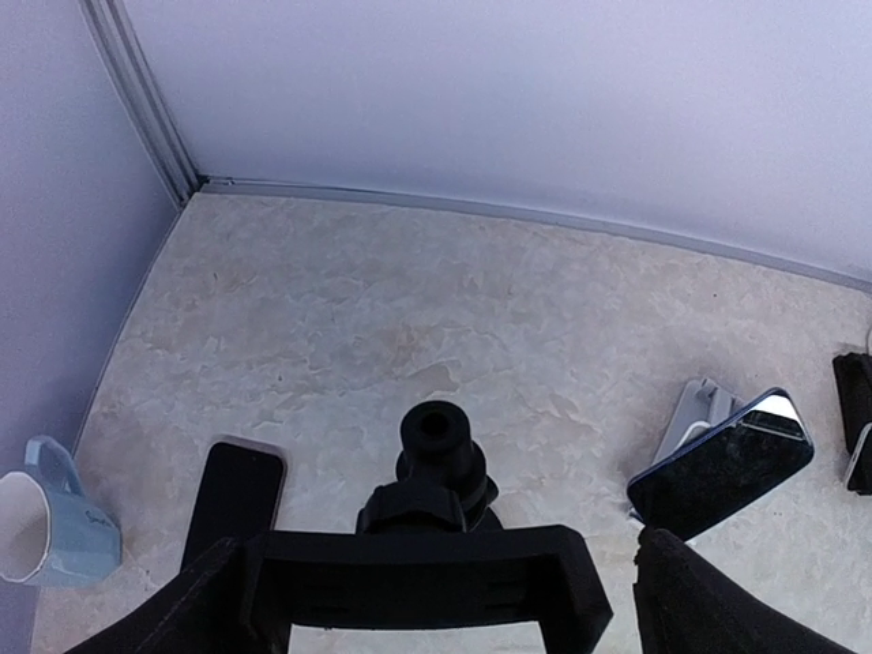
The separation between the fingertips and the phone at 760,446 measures 12.4 in.
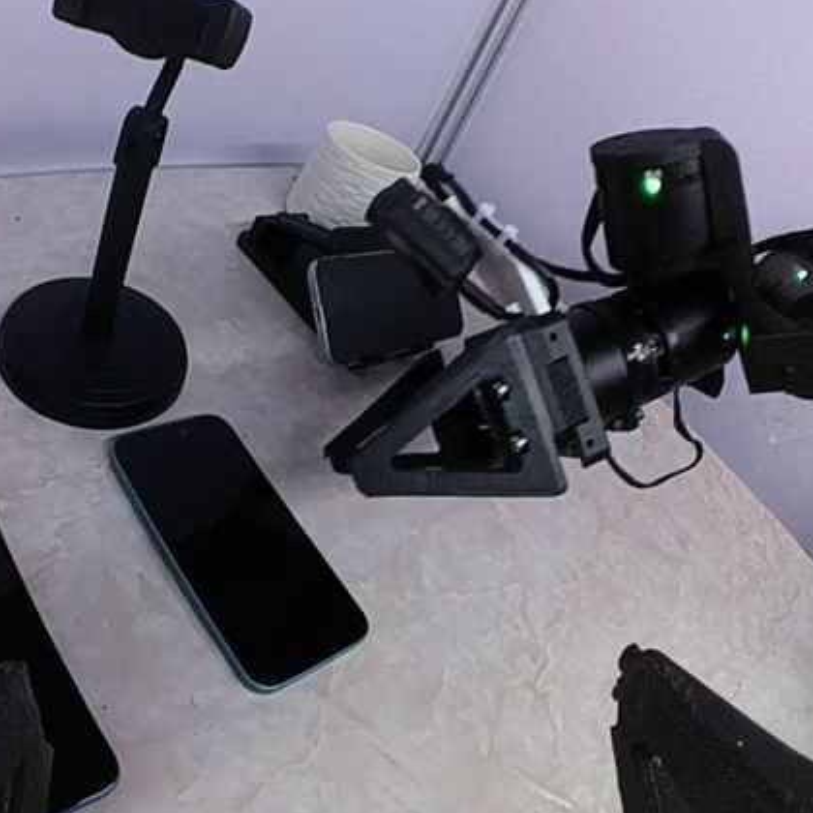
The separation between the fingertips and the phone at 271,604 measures 8.5 in.
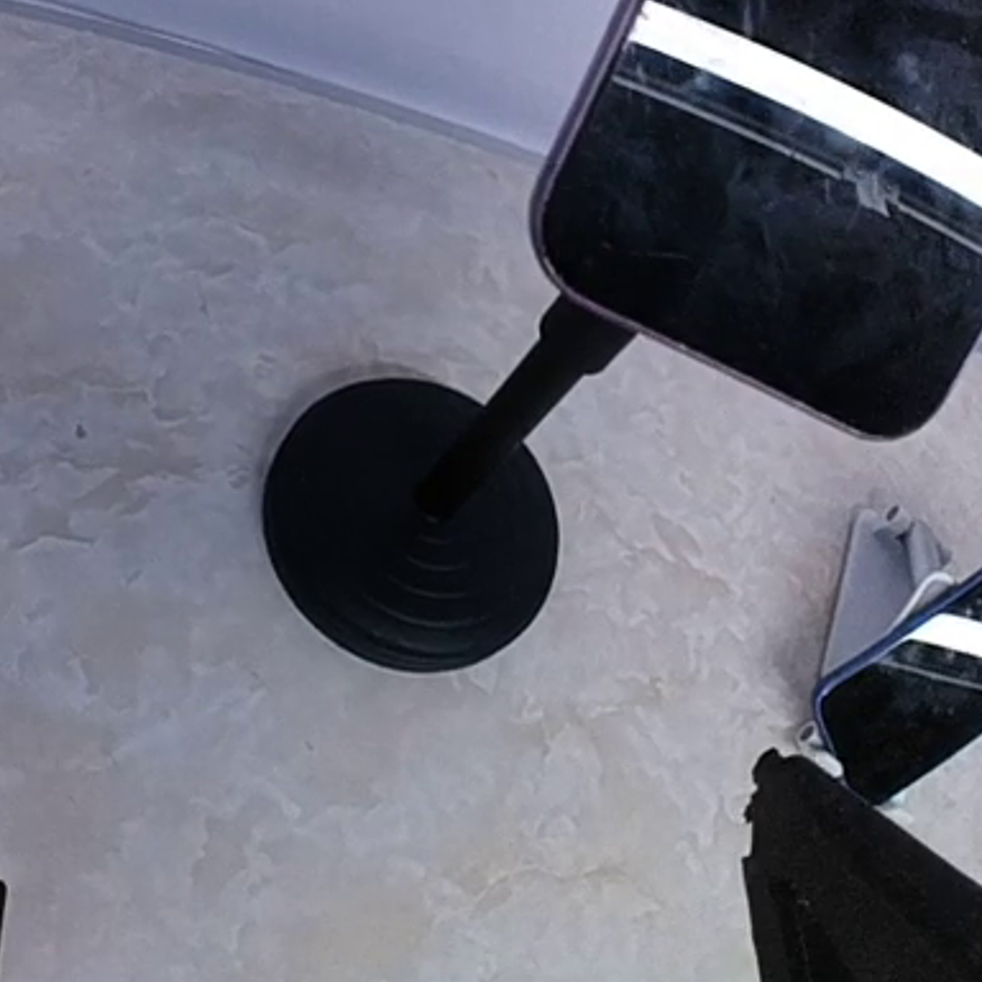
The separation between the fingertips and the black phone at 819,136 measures 4.0 in.
